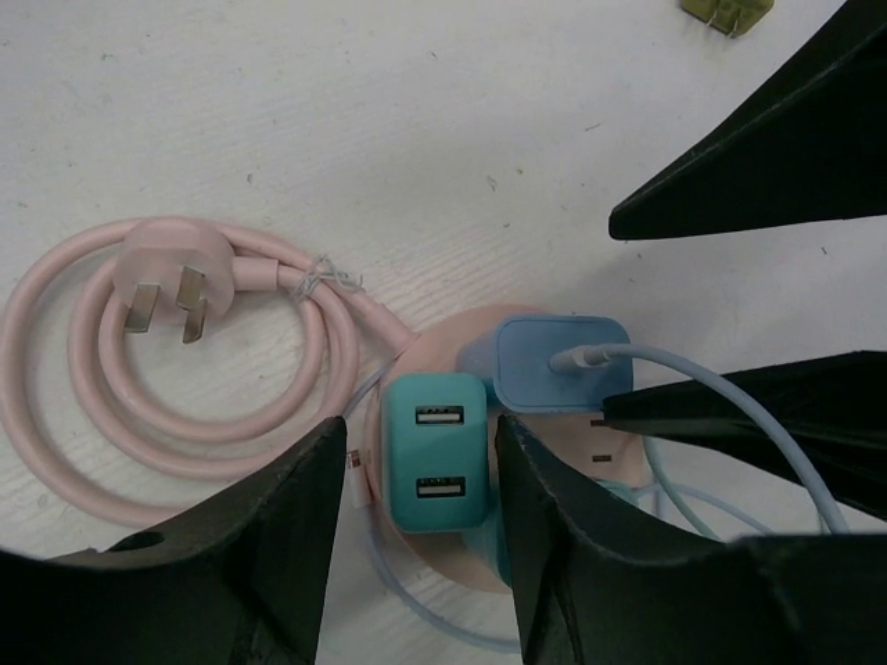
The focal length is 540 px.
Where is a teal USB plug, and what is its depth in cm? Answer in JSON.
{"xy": [435, 470], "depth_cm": 13.6}
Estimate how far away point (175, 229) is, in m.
0.17
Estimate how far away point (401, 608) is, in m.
0.20
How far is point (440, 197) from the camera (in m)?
0.23
